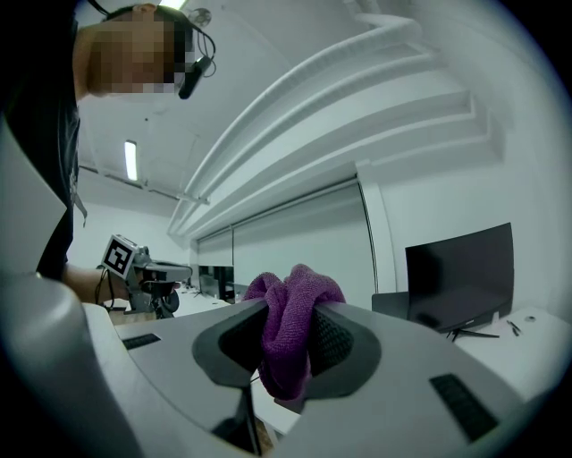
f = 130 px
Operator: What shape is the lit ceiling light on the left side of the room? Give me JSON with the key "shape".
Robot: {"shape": "long thin rectangle"}
Operator: How far is it from the cloth near x=290, y=330 over to point x=238, y=173? In cm, please.
Robot: 166 centimeters
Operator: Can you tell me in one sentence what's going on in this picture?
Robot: A gripper holds a bunched-up purple cloth in a white office-like room with monitors on desks, while a person wearing a head-mounted device stands at the left.
Operator: Say the depth of point x=346, y=180. In cm, please.
Robot: 99 centimeters
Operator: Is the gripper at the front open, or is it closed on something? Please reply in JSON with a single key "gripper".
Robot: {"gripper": "closed on something"}
Operator: The cloth near x=290, y=330: less than 10 centimeters from camera?
Robot: yes
Operator: How far into the scene is point x=407, y=250, counting from the camera? In cm, please.
Robot: 38 centimeters
